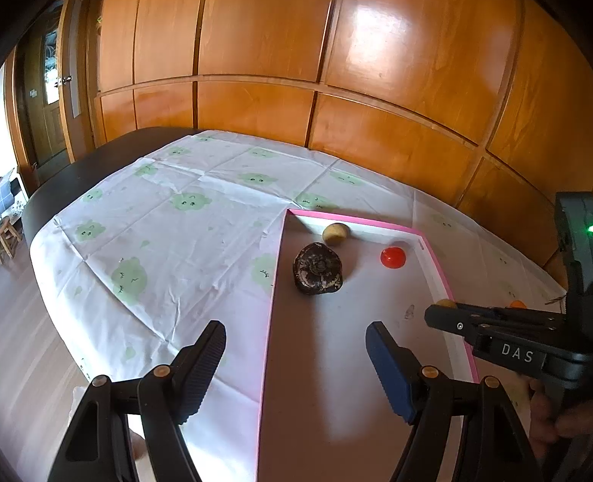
What distance is the point at (439, 209) from the camera at?
42.9 centimetres
Need depth of the point at (315, 227) from the camera.
29.0 centimetres
How far is the point at (282, 370) away from the point at (315, 227)?
17.7 centimetres
Say how far the point at (424, 273) is from the point at (269, 100).
52.0 centimetres
How big is the depth gap between the point at (294, 286) and the point at (282, 370)?
6.4 centimetres
